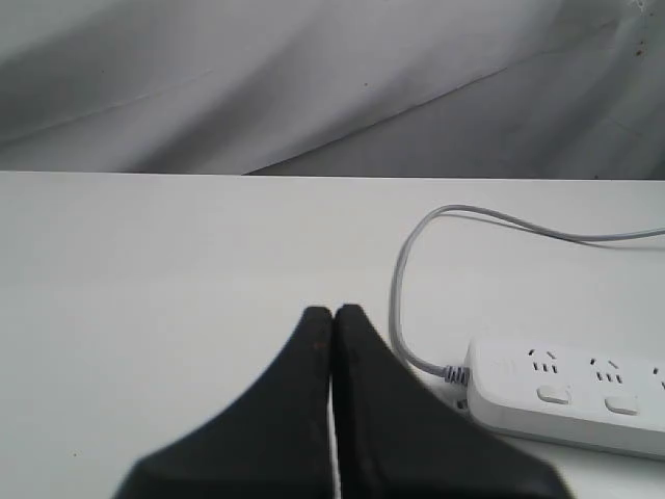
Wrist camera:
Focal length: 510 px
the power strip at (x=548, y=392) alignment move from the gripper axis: 13.6 centimeters to the right, then 14.1 centimeters down
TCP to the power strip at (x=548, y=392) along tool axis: 16.8 centimeters
